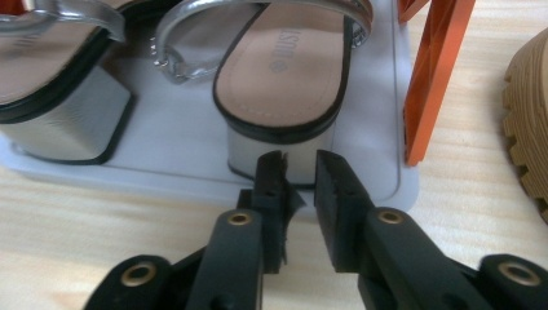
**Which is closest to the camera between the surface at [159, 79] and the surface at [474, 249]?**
The surface at [474, 249]

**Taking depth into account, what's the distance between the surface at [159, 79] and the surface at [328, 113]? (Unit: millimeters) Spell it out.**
One hundred twenty-eight millimetres

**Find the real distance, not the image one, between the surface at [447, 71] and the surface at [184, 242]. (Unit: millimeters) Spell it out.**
One hundred forty-six millimetres

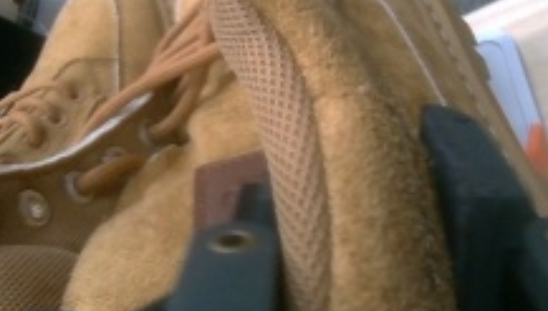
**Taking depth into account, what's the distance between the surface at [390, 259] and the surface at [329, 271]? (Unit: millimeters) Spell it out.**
Eight millimetres

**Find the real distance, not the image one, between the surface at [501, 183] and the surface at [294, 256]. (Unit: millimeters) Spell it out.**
Thirty millimetres

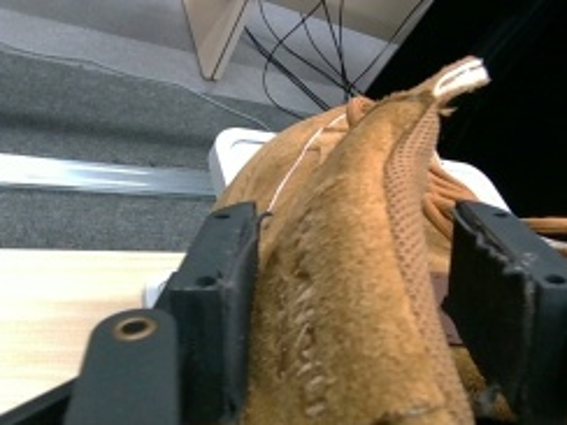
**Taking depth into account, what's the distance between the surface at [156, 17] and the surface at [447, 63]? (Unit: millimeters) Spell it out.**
One thousand eighty-four millimetres

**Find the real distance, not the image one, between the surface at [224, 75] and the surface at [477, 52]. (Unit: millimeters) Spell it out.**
Nine hundred millimetres

